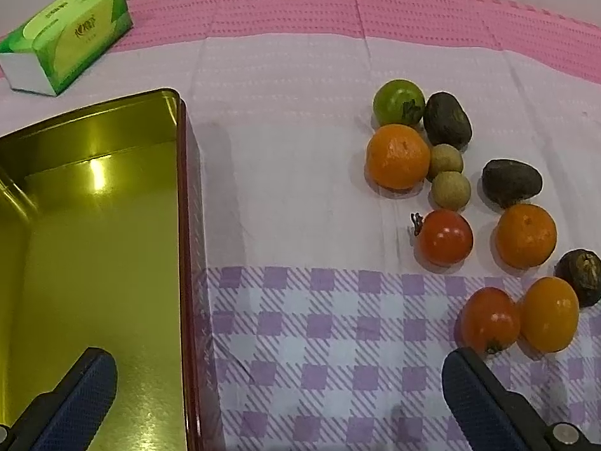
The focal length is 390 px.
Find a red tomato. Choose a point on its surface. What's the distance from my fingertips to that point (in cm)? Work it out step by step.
Where the fingertips would meet: at (279, 340), depth ≈ 13.1 cm
Red tomato: at (446, 234), depth ≈ 19.6 cm
Forward = object depth - fingertip depth = 19.6 - 13.1 = 6.5 cm
Right of the fingertips ≈ 8.9 cm
Down from the fingertips ≈ -3.7 cm
Total distance = √(forward² + right² + down²) = √(6.5² + 8.9² + (-3.7)²) = 11.6 cm
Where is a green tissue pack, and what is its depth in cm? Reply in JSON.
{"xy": [54, 48], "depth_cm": 29.8}
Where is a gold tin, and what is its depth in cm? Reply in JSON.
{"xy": [72, 243], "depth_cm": 23.5}
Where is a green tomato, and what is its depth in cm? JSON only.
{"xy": [400, 102], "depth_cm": 24.3}
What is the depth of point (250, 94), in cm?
29.9
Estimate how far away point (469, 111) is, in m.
0.277
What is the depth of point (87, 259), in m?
0.228
